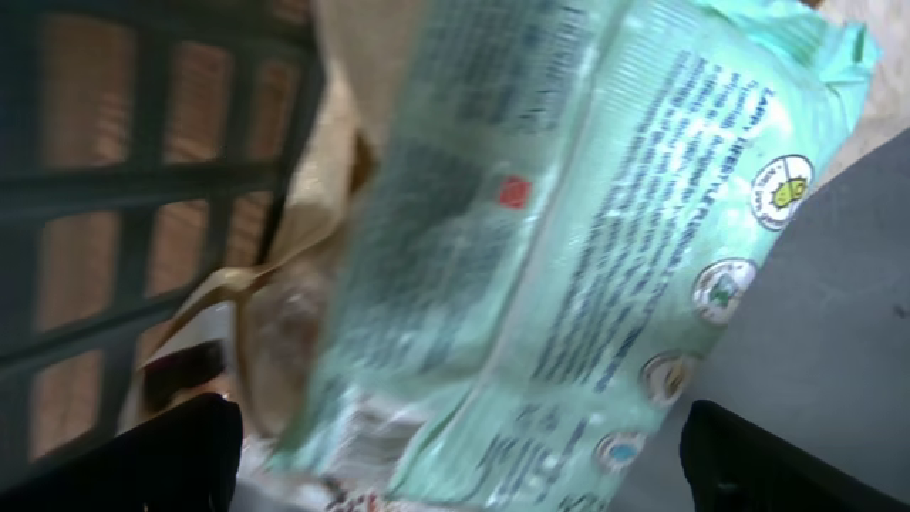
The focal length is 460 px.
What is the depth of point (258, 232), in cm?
13.9
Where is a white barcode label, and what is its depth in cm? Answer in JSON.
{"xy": [380, 424], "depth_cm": 9.0}
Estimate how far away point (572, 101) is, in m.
0.074
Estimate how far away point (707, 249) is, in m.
0.081
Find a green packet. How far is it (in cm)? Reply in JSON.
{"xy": [620, 134], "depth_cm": 7.5}
